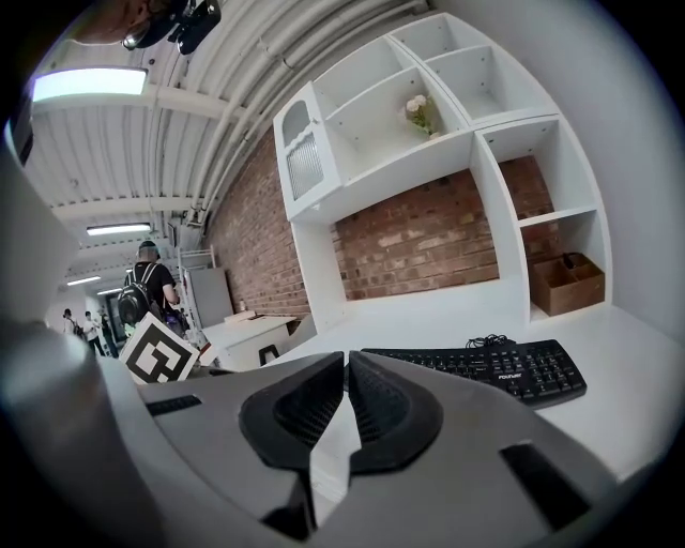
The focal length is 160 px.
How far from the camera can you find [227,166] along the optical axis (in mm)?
1473

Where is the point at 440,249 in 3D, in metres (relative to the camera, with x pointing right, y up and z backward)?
(0.410, 0.098, -0.627)

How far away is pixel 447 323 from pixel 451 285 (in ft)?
0.791

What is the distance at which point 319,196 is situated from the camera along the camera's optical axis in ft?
1.762

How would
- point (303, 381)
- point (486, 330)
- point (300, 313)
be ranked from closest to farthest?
point (303, 381)
point (486, 330)
point (300, 313)

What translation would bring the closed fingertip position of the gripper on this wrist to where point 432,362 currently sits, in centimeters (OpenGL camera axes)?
(18.4, -12.5, -16.9)

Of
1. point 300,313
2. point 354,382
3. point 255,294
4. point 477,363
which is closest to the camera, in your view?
point 354,382

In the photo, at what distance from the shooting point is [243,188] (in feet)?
5.176

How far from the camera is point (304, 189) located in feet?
1.936

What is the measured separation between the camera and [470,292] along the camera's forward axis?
51.1 centimetres

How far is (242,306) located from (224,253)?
38.83 inches

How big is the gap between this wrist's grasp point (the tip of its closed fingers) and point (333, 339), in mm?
517

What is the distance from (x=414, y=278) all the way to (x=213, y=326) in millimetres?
2100

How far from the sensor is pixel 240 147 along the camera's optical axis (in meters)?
1.270

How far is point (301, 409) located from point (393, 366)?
54 millimetres

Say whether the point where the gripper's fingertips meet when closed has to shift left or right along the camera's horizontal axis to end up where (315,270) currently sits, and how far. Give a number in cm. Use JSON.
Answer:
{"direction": "left", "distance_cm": 12.3}

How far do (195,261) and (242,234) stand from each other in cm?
170.7

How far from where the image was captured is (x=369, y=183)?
0.500m

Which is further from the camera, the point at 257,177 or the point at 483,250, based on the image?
the point at 257,177

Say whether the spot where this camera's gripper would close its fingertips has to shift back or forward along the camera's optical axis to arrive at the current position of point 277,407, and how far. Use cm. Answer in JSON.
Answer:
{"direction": "back", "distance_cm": 5.5}

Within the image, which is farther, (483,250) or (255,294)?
(255,294)

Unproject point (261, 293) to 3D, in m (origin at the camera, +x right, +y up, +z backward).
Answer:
(-0.861, -0.218, -1.580)

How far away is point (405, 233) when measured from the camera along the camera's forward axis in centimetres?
70.4

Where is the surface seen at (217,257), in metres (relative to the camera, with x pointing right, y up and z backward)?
(-2.248, 0.278, -2.455)

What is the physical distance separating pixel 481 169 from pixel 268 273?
1.591 meters

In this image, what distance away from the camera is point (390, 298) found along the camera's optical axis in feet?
2.336

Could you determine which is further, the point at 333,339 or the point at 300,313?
the point at 300,313
